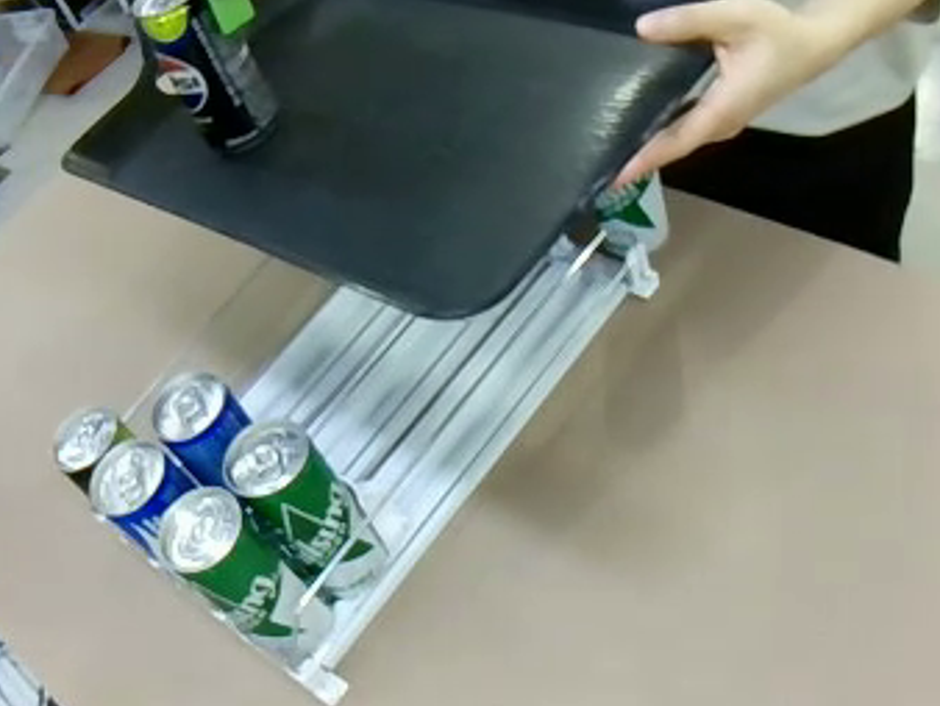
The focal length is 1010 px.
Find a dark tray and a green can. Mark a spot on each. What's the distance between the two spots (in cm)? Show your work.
Dark tray: pixel (463, 93), depth ≈ 60.3 cm
Green can: pixel (315, 518), depth ≈ 55.9 cm
Difference across the image ≈ 27.0 cm
Depth difference = 60.3 − 55.9 = 4.4 cm
Straight-line distance = √(difference across the image² + depth difference²) = √(27.0² + 4.4²) = 27.4 cm
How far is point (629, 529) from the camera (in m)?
0.625
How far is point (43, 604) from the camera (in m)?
0.715
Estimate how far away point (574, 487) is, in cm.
65.2
